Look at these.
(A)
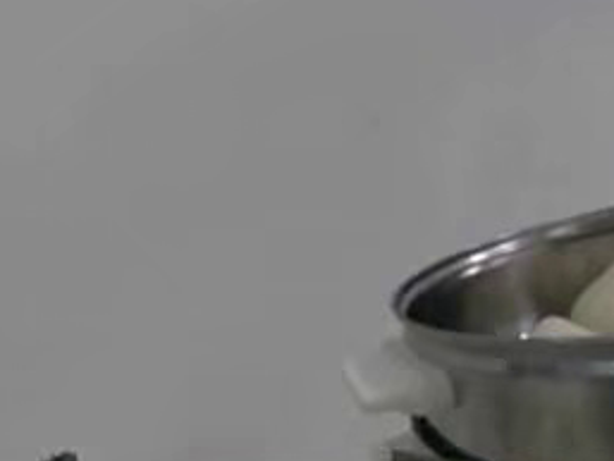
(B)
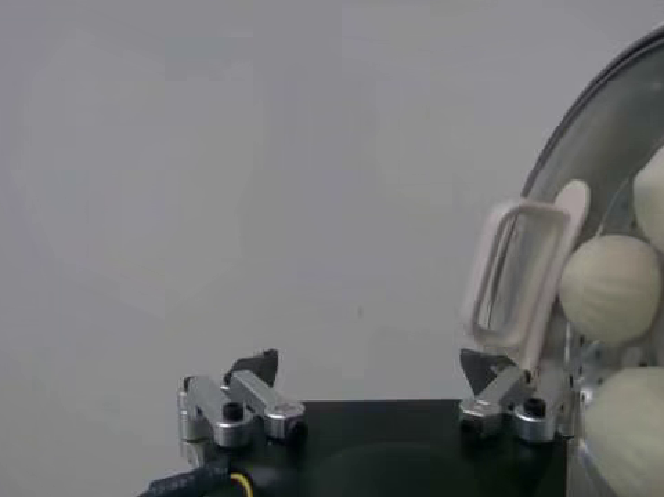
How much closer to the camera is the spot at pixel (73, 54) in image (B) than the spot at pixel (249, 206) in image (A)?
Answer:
16.1 centimeters
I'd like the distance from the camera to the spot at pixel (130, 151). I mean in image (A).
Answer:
69.2 centimeters
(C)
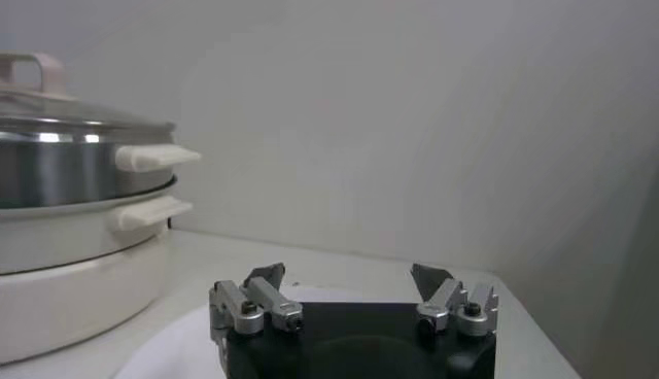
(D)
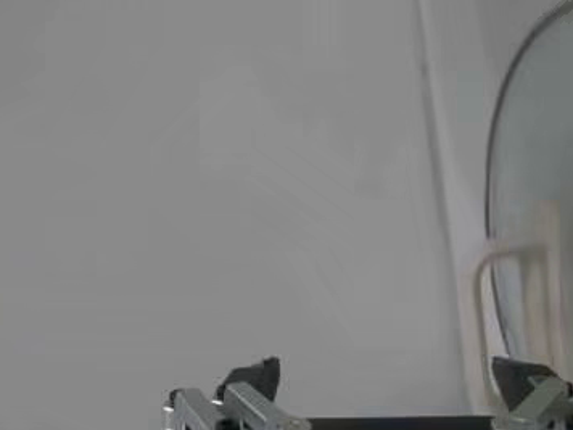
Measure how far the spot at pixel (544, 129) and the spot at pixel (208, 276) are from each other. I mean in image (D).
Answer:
34.7 centimeters
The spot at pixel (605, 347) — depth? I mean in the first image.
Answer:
32.9 centimeters
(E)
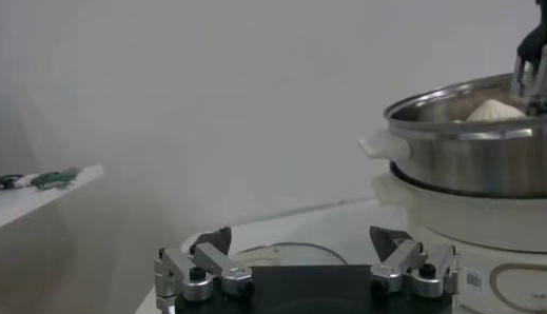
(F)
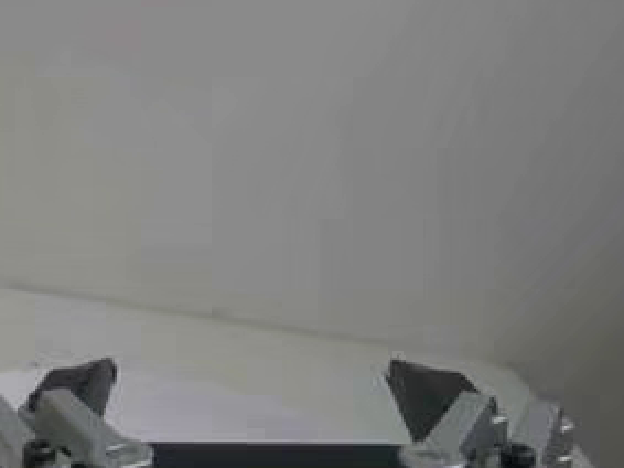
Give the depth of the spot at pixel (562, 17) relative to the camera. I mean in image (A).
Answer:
72.1 centimeters
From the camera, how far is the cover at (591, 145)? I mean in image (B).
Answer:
33.9 centimeters
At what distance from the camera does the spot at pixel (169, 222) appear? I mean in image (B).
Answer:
55.3 centimeters
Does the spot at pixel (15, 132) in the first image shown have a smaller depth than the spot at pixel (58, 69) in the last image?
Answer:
no
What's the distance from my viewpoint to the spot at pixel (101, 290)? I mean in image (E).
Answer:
87.2 centimeters
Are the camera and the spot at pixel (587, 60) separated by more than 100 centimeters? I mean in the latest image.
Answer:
no
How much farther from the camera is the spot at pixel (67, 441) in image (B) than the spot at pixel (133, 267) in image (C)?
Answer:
18.8 centimeters
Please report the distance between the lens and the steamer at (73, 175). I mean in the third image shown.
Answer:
29.8 centimeters
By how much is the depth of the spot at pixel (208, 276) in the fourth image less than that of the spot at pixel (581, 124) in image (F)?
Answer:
8.6 centimeters
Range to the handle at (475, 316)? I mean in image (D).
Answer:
46.8 centimeters
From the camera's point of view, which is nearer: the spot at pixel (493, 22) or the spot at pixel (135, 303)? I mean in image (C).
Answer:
the spot at pixel (135, 303)
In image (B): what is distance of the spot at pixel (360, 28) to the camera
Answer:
53.9 centimeters
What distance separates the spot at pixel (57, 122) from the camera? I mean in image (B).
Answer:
55.2 centimeters
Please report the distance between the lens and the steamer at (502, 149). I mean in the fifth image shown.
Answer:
28.8 centimeters
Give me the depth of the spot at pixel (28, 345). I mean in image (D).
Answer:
53.4 centimeters
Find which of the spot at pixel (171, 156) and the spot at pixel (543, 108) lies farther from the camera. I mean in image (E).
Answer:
the spot at pixel (171, 156)
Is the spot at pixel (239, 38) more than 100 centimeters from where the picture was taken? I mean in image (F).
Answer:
no
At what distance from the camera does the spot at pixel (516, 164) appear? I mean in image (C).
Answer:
57.7 centimeters
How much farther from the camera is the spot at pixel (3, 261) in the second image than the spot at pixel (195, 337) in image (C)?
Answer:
21.8 centimeters
